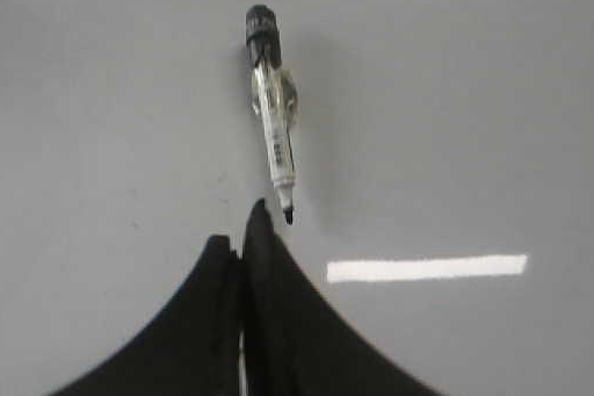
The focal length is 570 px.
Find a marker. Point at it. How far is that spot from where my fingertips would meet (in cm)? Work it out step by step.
Where the fingertips would meet: at (244, 309), depth ~ 11.6 cm
Marker: at (273, 88), depth ~ 35.6 cm
Ahead = object depth - fingertip depth = 35.6 - 11.6 = 24.0 cm
Right of the fingertips ~ 1.7 cm
Down from the fingertips ~ -6.9 cm
Straight-line distance = sqrt(ahead**2 + right**2 + down**2) = sqrt(24.0**2 + 1.7**2 + (-6.9)**2) = 25.0 cm
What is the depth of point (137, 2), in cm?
40.5
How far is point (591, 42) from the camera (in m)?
0.367
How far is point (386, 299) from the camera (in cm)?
33.5
